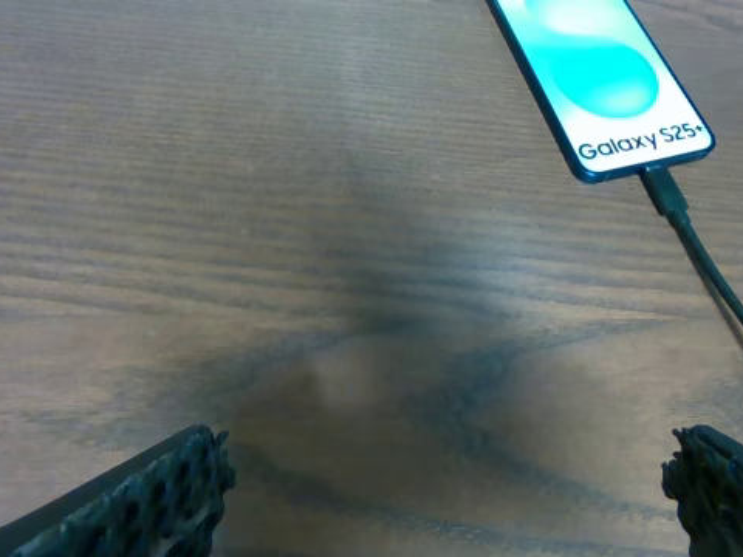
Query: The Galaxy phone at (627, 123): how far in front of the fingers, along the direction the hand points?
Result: 17.7 centimetres
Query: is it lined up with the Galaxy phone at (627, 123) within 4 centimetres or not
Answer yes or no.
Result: no
